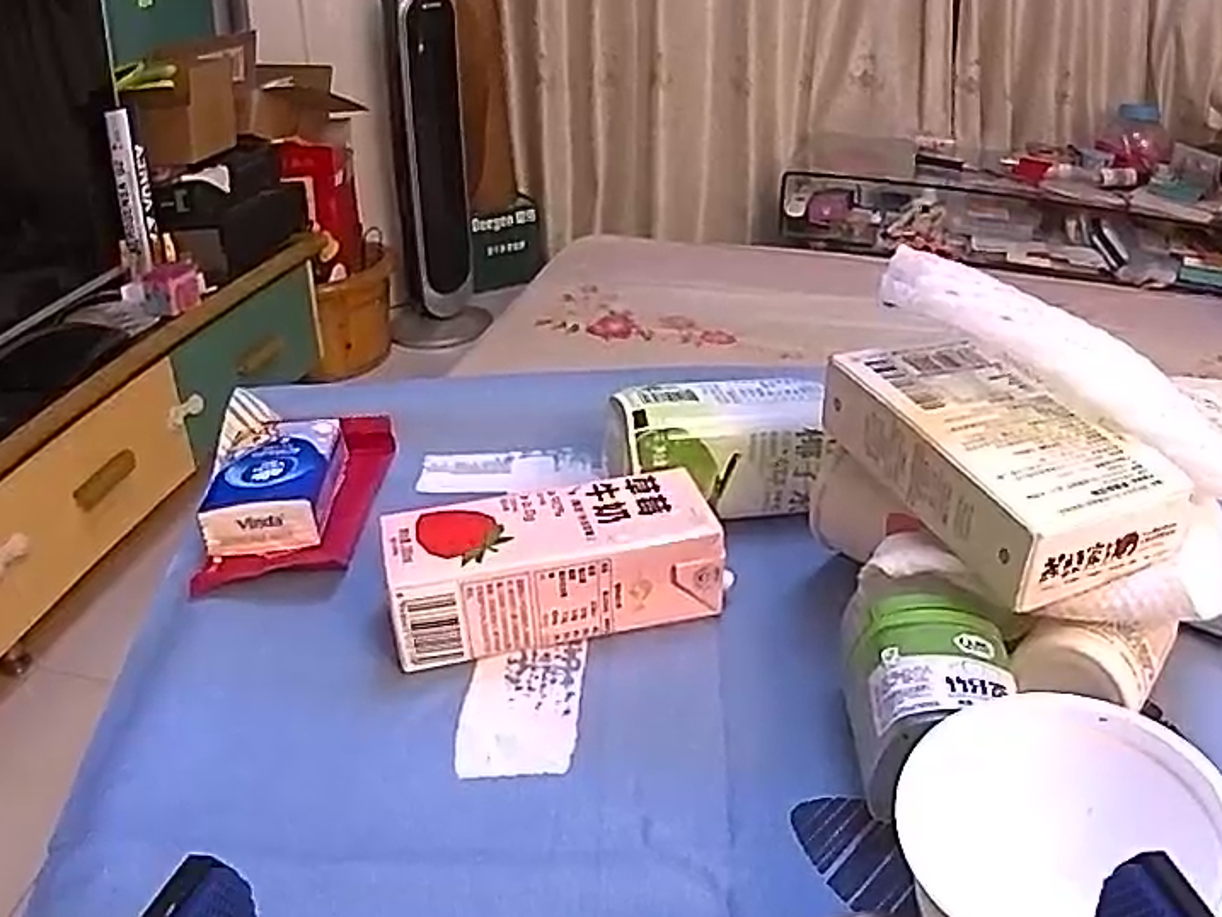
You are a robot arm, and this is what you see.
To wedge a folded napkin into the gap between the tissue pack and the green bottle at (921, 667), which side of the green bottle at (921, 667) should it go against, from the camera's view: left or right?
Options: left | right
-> left
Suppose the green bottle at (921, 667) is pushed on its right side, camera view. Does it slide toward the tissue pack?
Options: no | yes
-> yes
